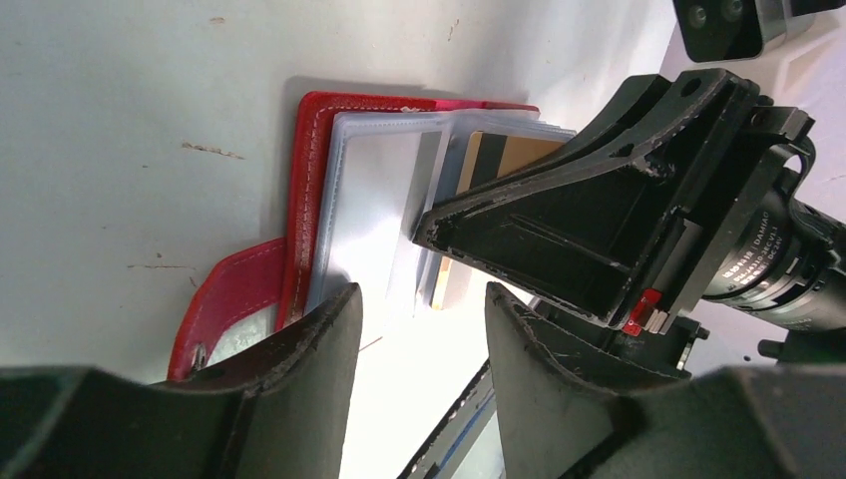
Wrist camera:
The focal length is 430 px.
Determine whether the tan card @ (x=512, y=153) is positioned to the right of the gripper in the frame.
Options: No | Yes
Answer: Yes
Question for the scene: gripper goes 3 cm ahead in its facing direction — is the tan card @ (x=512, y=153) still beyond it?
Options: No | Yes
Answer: Yes
